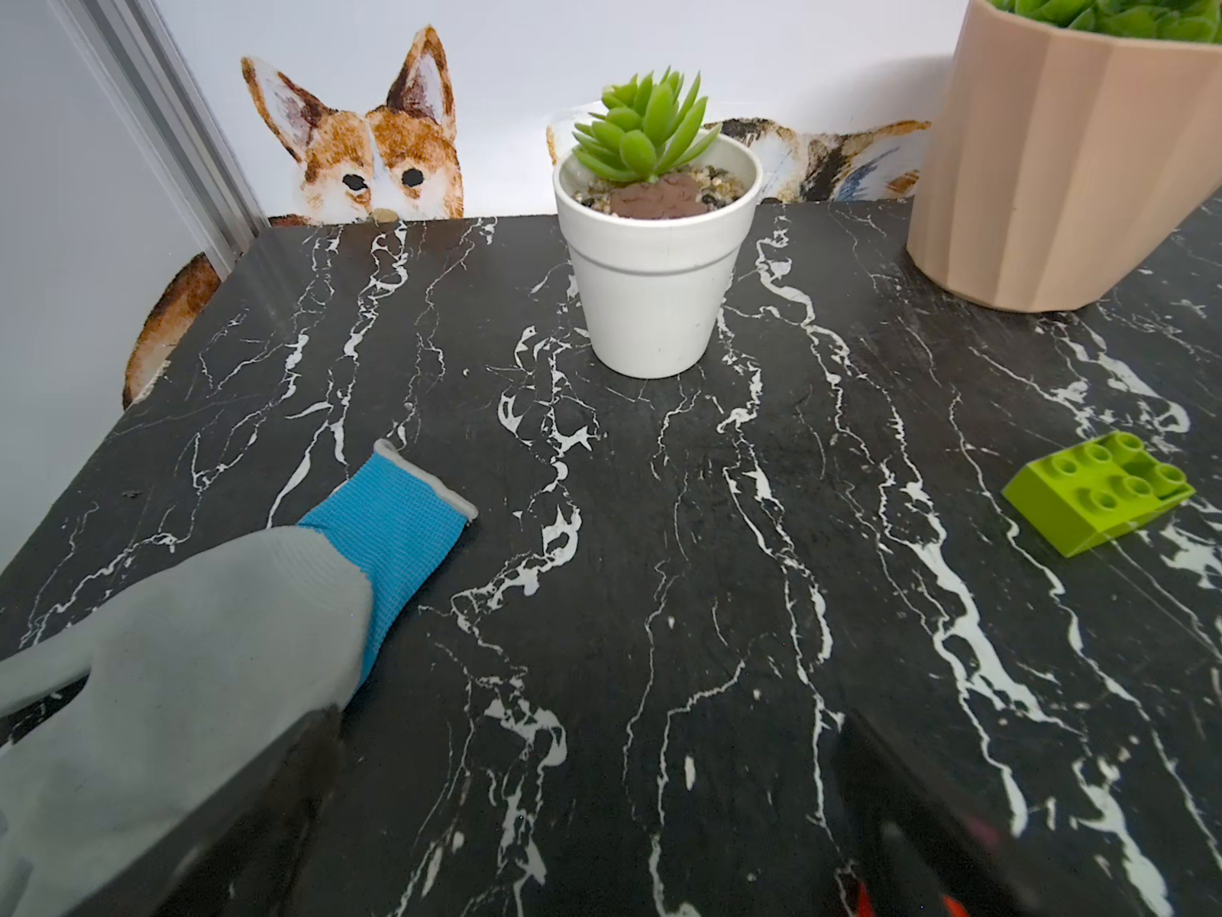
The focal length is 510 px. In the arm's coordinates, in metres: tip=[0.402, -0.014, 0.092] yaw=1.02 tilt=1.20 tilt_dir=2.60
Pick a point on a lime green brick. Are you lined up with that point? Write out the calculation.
Lime green brick: at (1094, 491)
Spot straight below the gripper: (601, 818)
Gap right in the image ≈ 0.188 m
Gap up in the image ≈ 0.090 m
Image right, in the arm's axes = (cos(yaw), sin(yaw)) = (cos(1.02), sin(1.02)) = (0.523, 0.852)
Image up, in the arm's axes = (-sin(yaw), cos(yaw)) = (-0.852, 0.523)
Move = gap right × image right + gap up × image up = 0.188 × (0.523, 0.852) + 0.090 × (-0.852, 0.523) = (0.022, 0.207) m
New position = tip + move = (0.402, -0.014) + (0.022, 0.207) = (0.424, 0.193) m
Distance to move = √(0.022² + 0.207²) = 0.208 m
Lined up (within 0.02 m)? 0.208 ≥ 0.02, so no
